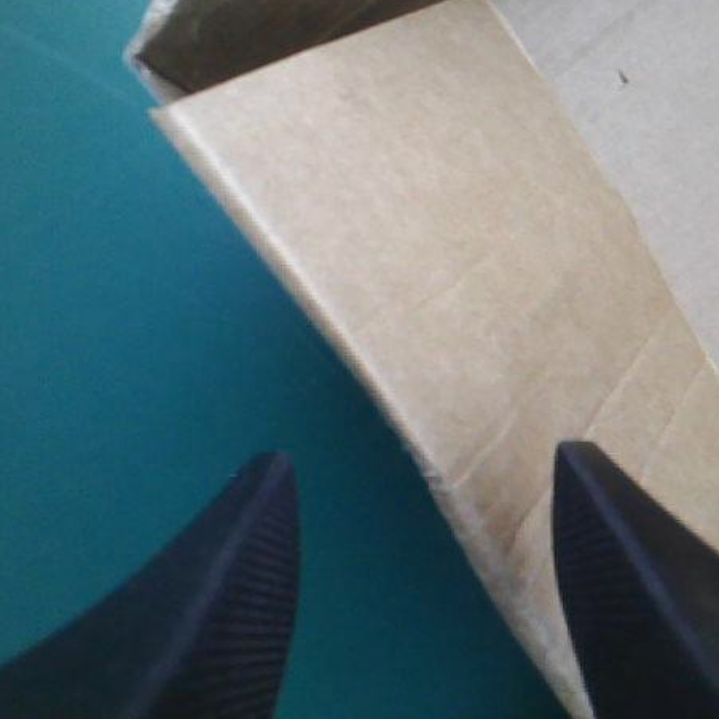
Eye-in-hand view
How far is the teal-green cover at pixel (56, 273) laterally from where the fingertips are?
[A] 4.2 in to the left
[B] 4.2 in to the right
A
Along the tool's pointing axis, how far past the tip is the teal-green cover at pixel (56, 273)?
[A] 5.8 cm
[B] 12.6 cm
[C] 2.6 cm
B
